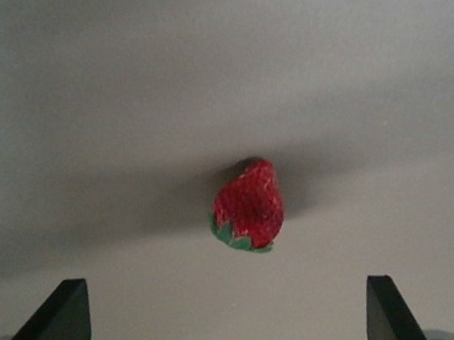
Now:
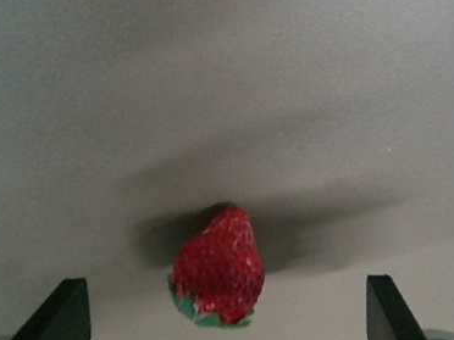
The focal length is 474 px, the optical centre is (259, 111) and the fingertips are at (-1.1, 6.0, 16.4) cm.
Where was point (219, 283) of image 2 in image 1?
[253, 214]
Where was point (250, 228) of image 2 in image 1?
[276, 176]
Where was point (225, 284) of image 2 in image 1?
[257, 215]
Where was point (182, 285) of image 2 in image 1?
[222, 216]
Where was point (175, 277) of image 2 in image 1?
[216, 210]
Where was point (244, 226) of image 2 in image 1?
[272, 174]
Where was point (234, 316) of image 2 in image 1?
[263, 241]
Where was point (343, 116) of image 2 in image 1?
[349, 92]
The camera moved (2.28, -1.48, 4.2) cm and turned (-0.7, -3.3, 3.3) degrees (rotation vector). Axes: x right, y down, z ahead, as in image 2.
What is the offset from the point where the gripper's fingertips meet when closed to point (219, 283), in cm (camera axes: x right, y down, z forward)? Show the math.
In image 1: (253, 214)
Lens distortion: small
Without the rotation = (253, 214) rotated by (0.7, 3.3, -3.3) degrees = (286, 207)
Parallax in y = 207 - 283 = -76 px
Pixels from centre = 207 - 111 = 96 px
Depth = (focal length * move down - pixels from centre * move ahead) / parallax = (474 * (-1.48) - 96 * 4.2) / (-76) = (-701.52 - 403.2) / (-76) = -1104.72 / (-76) = 14.5 cm
Right of the camera = (x - centre x) * depth / focal length = (219 - 259) * 14.5 / 474 = -1.2 cm
Down from the camera = (y - centre y) * depth / focal length = (283 - 111) * 14.5 / 474 = 5.3 cm
Offset = (right, down, depth) - fingertips = (-1.2, 5.3, 14.5) - (-1.1, 6.0, 16.4) = (-0.1, -0.7, -1.9) cm
Between the fingers? yes
